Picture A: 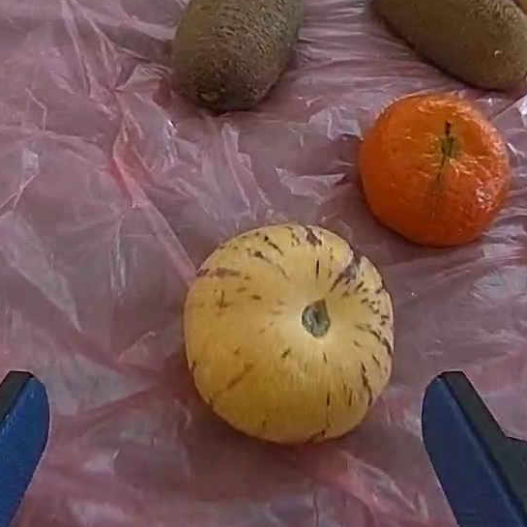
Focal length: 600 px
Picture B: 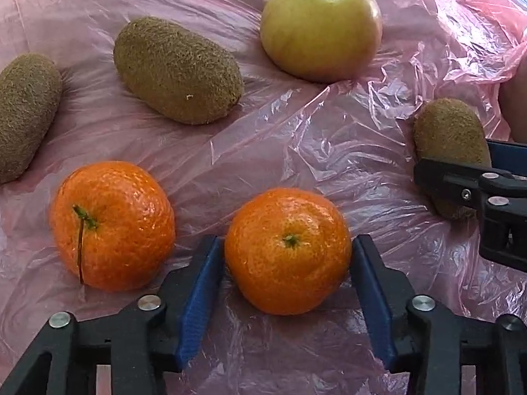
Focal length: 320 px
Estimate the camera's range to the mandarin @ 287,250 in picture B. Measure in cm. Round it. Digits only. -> 9
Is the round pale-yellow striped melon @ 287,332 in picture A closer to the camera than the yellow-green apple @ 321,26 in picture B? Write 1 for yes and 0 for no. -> 1
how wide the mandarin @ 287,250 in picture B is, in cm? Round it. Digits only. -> 4
